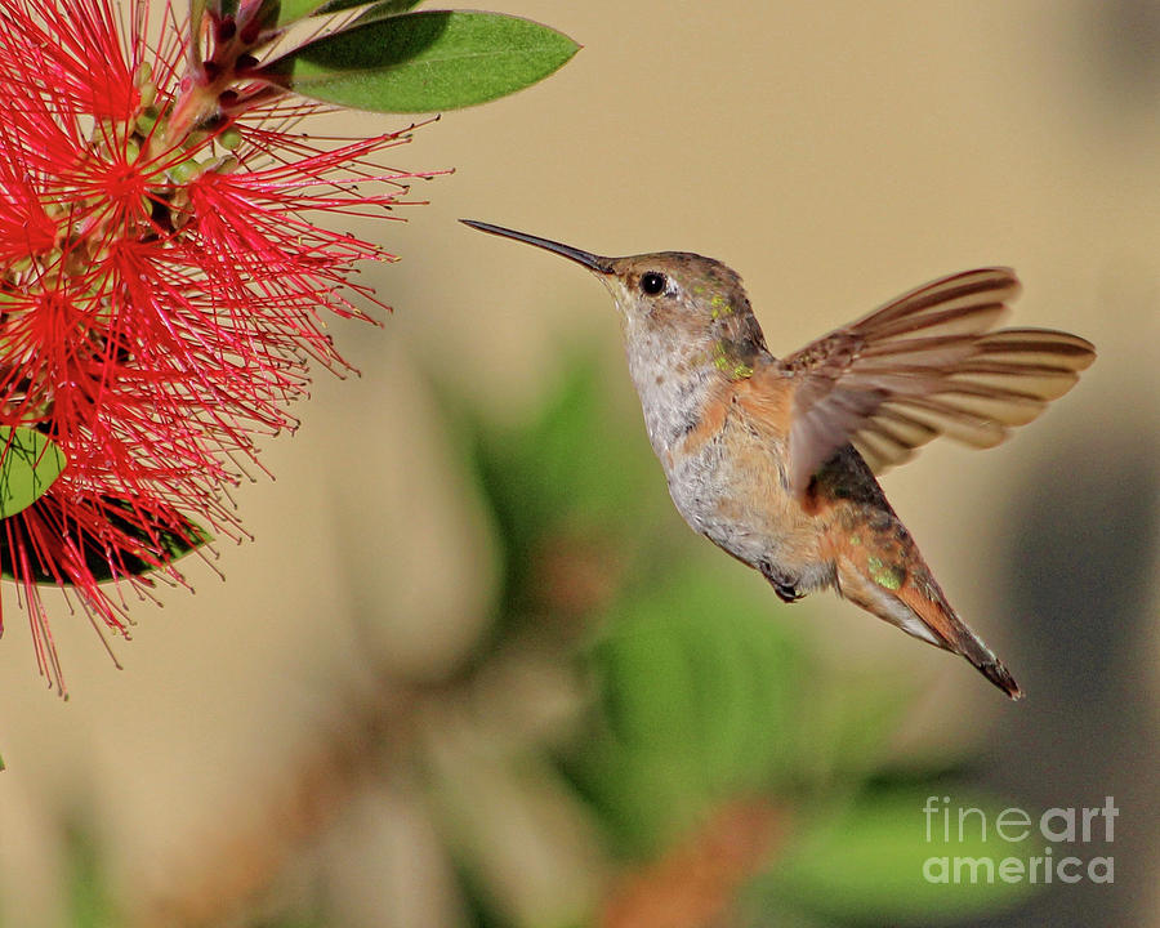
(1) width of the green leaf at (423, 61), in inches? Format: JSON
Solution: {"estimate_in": 0.4}
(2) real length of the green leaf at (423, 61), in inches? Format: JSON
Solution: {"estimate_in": 1.4}
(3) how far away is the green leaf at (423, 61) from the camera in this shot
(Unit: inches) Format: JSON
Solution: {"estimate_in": 9.7}
